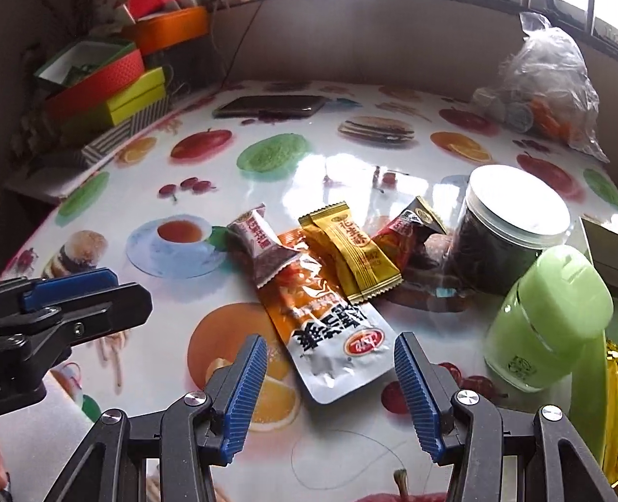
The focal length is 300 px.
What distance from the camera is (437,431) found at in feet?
0.21

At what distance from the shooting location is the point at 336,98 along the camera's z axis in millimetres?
442

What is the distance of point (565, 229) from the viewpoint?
0.394ft

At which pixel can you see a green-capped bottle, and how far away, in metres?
(547,316), 0.091 metres

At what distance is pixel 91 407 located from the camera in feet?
0.43

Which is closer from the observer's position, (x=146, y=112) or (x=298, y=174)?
(x=298, y=174)

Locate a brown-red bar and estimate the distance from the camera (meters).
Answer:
[259, 243], 0.187 meters

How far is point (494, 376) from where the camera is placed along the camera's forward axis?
0.424ft

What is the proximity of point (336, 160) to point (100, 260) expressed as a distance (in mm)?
247

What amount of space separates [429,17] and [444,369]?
0.59m

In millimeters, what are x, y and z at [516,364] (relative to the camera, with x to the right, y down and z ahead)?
(99, 54, 110)

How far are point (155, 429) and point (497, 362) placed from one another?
15.3 centimetres

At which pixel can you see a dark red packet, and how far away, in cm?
(409, 228), 18.1 cm

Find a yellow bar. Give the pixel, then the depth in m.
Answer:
(354, 253), 0.175 m

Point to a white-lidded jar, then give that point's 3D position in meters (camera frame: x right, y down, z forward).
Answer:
[509, 228], at (0.103, -0.012, 0.129)

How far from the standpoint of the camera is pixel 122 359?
157mm

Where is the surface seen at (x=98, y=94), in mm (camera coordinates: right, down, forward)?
(-352, -260, 352)

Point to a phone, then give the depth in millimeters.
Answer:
[271,105], 412 millimeters

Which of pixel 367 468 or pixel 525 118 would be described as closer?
pixel 367 468

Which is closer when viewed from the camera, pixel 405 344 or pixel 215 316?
pixel 405 344

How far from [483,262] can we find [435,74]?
47.1 centimetres

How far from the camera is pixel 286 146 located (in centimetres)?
32.2

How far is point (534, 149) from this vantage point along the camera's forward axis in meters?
0.31
